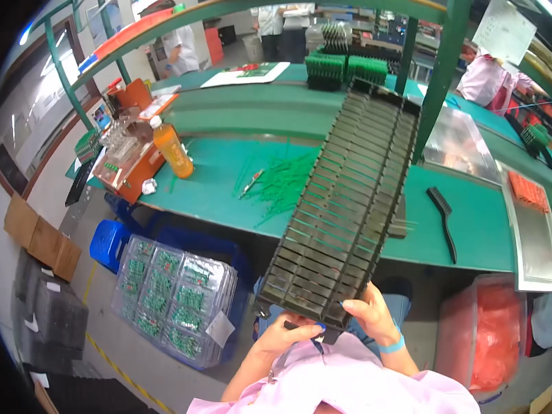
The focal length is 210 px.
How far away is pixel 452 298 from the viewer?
2.291 ft

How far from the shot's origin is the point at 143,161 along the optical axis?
601 mm

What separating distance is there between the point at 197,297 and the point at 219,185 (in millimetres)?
410

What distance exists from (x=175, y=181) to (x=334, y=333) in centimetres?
60.7

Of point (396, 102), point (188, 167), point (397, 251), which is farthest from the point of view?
point (188, 167)

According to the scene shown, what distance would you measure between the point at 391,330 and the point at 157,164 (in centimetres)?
79.4

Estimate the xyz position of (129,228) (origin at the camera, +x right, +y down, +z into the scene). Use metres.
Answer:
(-0.966, 0.137, 1.138)

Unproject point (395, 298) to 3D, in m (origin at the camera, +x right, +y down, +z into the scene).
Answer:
(0.386, 0.306, 0.568)

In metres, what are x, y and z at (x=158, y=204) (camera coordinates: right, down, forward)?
(-0.374, -0.009, 0.600)

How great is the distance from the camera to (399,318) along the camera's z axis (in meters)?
0.518

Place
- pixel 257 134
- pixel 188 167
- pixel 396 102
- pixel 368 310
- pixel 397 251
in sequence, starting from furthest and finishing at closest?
pixel 257 134 → pixel 188 167 → pixel 397 251 → pixel 396 102 → pixel 368 310

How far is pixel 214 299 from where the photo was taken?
0.660 m

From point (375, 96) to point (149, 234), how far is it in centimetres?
121.2

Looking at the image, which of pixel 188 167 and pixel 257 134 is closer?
pixel 188 167

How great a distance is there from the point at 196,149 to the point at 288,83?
1.770 ft

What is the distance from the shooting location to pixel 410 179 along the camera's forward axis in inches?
18.84

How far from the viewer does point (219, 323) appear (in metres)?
0.643

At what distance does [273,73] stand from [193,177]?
76.1 centimetres

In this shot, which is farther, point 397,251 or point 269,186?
point 269,186

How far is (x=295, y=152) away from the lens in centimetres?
61.6

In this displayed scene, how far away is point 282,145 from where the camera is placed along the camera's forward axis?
2.098 ft

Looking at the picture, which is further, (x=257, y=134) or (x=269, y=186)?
(x=257, y=134)

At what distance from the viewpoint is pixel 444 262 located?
37.6cm
